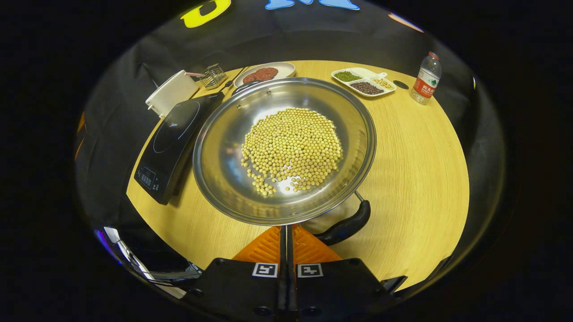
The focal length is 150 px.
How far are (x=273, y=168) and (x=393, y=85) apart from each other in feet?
1.364

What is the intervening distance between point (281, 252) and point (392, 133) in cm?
28.0

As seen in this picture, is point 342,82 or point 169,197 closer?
point 169,197

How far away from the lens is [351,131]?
17.8 cm

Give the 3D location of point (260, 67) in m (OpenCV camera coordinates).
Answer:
(-0.101, -0.406, 0.411)

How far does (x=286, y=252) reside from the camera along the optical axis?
0.088 m

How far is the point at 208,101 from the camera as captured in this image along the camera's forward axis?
12.15 inches

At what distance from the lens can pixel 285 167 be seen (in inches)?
7.98

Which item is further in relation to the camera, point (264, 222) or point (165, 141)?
point (165, 141)

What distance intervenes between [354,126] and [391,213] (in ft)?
0.504

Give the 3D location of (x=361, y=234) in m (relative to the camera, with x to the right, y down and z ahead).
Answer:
(0.102, 0.110, 0.158)

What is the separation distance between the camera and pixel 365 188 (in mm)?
188

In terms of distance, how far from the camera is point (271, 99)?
0.230 m

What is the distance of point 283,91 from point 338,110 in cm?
10.2

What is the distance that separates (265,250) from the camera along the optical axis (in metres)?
0.090

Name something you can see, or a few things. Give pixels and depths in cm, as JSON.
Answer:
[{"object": "pot", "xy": [284, 150], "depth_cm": 21.4}]

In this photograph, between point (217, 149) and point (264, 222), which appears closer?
point (264, 222)

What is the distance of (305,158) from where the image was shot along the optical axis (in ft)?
0.663
